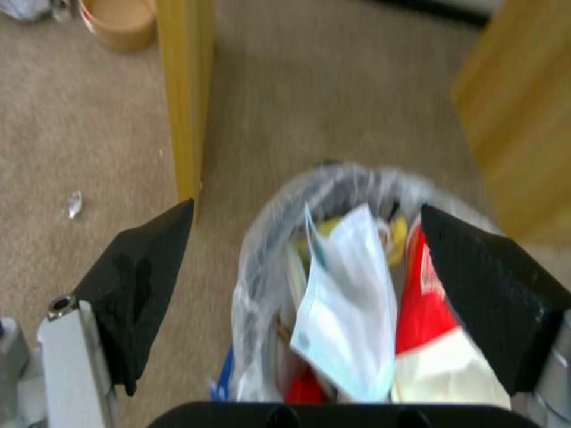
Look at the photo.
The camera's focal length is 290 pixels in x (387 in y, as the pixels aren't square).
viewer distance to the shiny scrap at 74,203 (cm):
46.8
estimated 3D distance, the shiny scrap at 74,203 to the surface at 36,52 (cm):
29.0
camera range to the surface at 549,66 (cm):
56.6
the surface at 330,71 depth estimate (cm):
73.4
